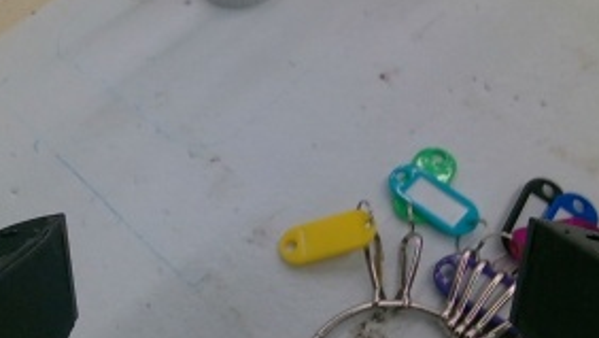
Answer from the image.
Operator: Can u tell how long the yellow tag at (328,237) is
[cm] Answer in a sentence.
Robot: I'd say 4.8 centimetres.
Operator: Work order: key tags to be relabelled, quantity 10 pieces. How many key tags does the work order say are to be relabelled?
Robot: The work order says 10 pieces are to be relabelled.
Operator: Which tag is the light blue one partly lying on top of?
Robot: The green tag
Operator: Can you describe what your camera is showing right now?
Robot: A metal ring with several colourful plastic key tags clipped to it lies on a scuffed white surface, with dark gripper fingers at the lower left and right edges.
Operator: Could a parallel gripper set to 3.8 centimetres close around the yellow tag at (328,237)? Answer yes or no.
Robot: yes
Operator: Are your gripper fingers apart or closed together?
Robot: Apart
